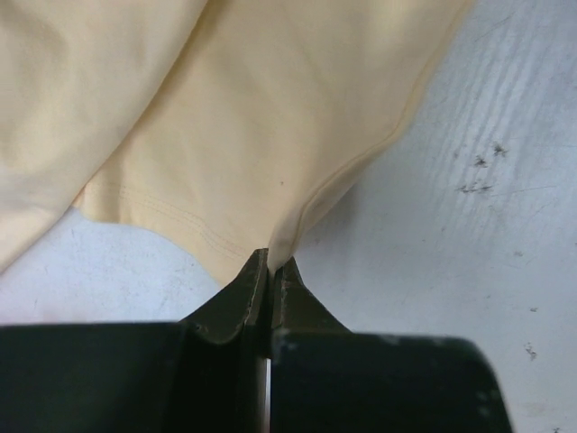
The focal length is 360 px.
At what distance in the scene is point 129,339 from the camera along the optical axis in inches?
1.28

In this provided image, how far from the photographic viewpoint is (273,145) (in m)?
0.158

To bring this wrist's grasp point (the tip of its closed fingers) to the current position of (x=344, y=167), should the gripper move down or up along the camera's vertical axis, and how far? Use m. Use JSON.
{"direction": "up", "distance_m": 0.039}

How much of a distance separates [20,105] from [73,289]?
0.123 meters

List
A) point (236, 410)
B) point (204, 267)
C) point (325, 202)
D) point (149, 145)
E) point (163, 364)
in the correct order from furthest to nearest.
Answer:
point (204, 267) > point (149, 145) > point (325, 202) > point (236, 410) > point (163, 364)

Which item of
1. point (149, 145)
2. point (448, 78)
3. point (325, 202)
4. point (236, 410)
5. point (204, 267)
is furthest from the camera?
point (204, 267)

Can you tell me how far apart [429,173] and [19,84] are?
0.193 metres

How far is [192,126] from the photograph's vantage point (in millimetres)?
167

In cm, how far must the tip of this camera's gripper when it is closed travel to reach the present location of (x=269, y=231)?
2.5

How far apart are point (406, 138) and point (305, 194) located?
0.047 m

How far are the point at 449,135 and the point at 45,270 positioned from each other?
0.846 feet

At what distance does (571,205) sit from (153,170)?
0.185 metres

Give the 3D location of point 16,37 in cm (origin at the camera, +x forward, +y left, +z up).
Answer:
(15.8, 12.1, 8.2)

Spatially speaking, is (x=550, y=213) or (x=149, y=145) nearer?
(x=550, y=213)

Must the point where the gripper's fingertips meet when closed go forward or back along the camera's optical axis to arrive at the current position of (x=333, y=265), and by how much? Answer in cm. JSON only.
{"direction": "forward", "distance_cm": 2.5}

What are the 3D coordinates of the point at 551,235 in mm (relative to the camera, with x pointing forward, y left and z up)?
(141, -106, -6)

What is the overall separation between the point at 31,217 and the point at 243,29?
172 mm

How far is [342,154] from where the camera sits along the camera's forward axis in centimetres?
14.8

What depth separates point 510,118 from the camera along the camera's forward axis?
0.129 meters

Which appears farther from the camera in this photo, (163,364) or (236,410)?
(236,410)

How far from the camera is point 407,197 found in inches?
5.94

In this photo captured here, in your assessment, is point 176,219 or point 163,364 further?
point 176,219

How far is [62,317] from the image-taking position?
0.836 feet

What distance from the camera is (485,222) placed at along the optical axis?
14.6 centimetres

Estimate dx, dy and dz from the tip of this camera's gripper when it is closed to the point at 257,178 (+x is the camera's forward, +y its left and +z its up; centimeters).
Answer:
(1.7, 0.9, 3.7)

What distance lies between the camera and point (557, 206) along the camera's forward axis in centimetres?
13.6

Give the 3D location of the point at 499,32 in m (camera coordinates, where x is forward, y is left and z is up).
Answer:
(0.119, -0.073, 0.064)
